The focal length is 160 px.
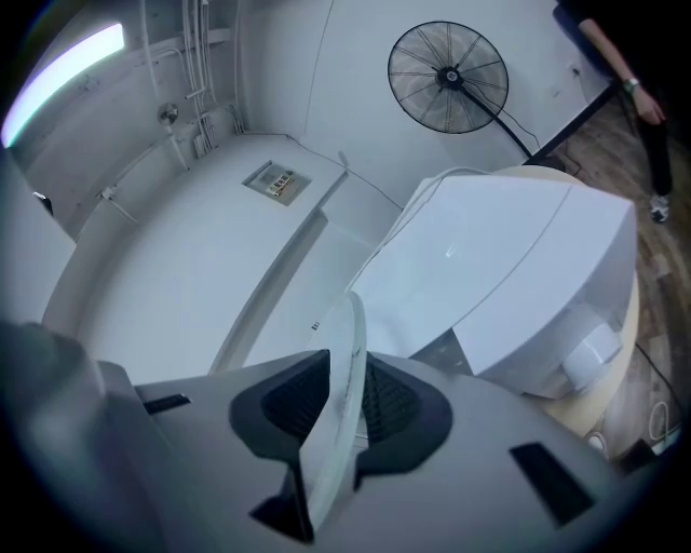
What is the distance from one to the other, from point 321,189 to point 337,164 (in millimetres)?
480

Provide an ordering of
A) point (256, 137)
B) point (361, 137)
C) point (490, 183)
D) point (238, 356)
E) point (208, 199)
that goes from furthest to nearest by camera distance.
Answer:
point (256, 137)
point (361, 137)
point (208, 199)
point (238, 356)
point (490, 183)

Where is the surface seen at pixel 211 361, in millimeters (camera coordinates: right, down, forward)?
(-867, 583, 778)

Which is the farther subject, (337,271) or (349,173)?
(349,173)

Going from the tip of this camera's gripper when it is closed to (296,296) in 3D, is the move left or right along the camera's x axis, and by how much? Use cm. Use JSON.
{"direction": "left", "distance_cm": 38.7}

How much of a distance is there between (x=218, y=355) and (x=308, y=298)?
75.1 centimetres

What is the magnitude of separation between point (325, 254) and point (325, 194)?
59.5cm

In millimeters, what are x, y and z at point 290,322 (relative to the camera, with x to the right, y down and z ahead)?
(-416, 388, 1137)

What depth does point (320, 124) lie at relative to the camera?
1353mm

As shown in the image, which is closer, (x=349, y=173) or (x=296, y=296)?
(x=296, y=296)

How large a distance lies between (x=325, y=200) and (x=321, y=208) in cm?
11.6

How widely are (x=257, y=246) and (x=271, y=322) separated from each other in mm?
570

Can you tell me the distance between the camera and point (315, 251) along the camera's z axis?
1.402 m

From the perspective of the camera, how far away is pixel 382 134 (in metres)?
1.235

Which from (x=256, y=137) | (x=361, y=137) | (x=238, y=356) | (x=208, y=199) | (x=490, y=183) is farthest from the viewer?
(x=256, y=137)

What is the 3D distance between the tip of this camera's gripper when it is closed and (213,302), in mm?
1212

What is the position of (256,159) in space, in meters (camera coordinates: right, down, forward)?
(-0.973, -1.179, 1.417)

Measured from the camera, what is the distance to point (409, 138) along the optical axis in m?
1.167

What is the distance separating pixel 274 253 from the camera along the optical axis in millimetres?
1151

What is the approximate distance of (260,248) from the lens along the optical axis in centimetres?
113.3

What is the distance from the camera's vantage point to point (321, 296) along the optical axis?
1.274m

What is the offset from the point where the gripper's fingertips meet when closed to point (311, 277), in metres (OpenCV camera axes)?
(-0.286, 0.006, 1.203)

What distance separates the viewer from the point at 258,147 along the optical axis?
1.485 metres

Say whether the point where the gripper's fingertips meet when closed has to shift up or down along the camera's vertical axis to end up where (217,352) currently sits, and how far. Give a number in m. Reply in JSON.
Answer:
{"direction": "down", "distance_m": 0.475}

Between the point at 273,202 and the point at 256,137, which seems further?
the point at 256,137

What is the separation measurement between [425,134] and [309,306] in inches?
68.17

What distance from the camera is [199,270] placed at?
93.8cm
